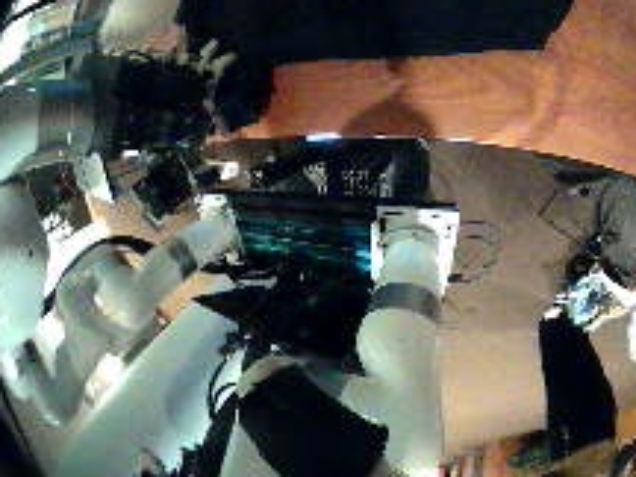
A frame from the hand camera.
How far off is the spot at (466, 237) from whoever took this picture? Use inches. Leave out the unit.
37.5
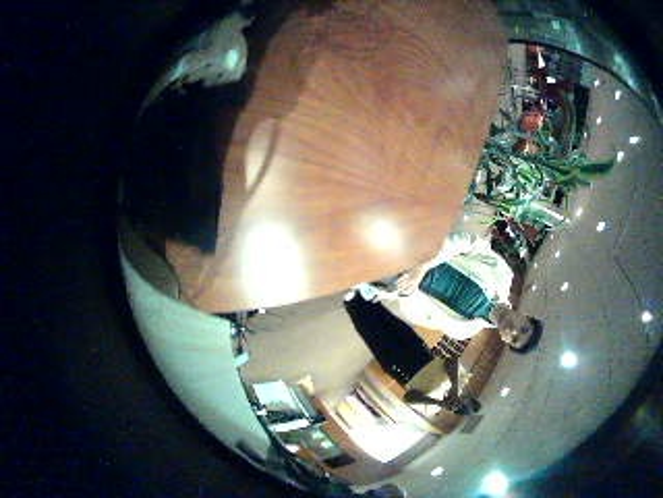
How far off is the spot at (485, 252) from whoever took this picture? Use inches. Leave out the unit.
28.3
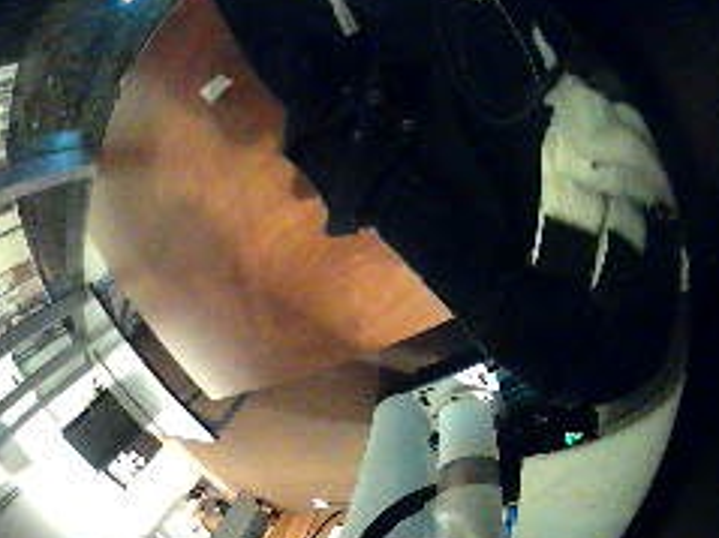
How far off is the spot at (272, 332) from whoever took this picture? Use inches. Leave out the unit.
12.3
